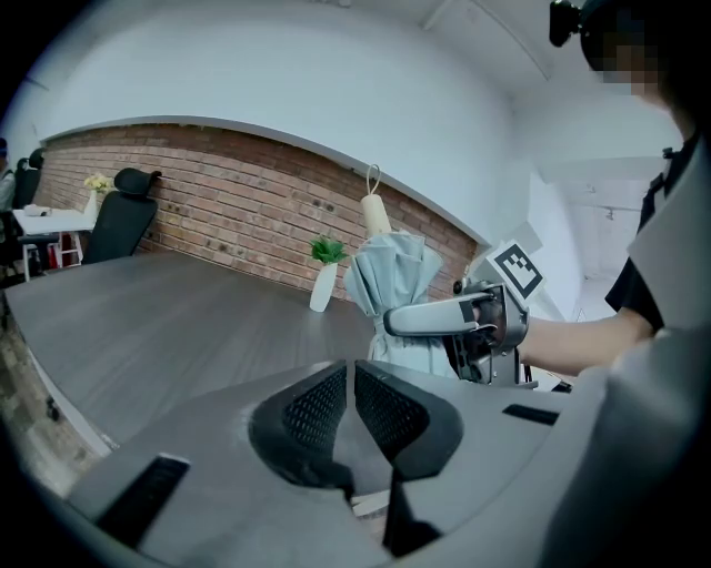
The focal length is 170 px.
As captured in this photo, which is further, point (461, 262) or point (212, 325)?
point (461, 262)

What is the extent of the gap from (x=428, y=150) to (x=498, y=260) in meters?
0.948

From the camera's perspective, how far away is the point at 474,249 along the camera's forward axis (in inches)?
44.19

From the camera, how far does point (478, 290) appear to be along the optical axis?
0.484 feet

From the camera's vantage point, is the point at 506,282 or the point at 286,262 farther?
the point at 286,262

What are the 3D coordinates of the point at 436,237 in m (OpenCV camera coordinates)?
(0.528, -0.281, 1.010)

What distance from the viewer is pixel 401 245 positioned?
0.146m

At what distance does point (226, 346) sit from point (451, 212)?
112.8 cm

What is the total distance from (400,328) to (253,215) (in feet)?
2.901

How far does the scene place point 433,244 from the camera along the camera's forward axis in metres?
1.017

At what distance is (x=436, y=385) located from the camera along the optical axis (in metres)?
0.070

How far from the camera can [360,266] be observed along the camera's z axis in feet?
0.505

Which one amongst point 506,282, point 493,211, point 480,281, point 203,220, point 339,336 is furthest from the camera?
point 493,211

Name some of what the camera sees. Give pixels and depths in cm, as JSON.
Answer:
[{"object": "umbrella", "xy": [397, 292], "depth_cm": 14.3}]

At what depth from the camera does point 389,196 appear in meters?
0.877

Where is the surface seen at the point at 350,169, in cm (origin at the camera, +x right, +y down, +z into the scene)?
(-2.3, -59.5, 79.2)

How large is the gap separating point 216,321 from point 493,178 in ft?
5.470

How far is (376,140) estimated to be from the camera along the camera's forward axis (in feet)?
2.173
